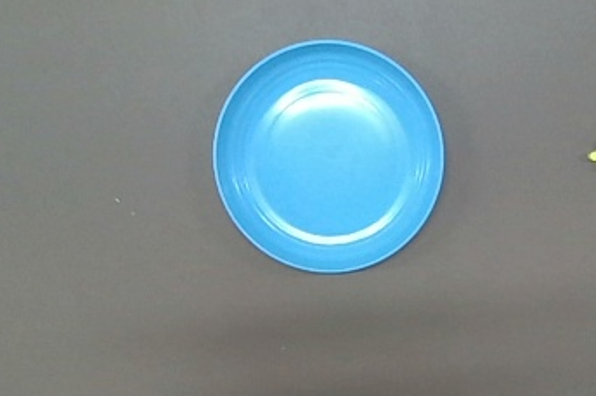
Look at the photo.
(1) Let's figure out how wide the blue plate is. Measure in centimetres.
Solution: ~19.9 centimeters
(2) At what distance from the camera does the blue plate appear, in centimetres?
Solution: ~59.1 centimeters
